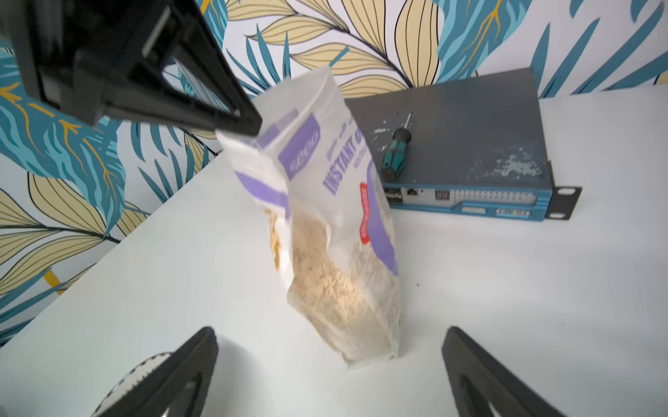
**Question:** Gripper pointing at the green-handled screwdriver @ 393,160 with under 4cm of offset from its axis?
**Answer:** no

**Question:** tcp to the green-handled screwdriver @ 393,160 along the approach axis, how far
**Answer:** ~22.9cm

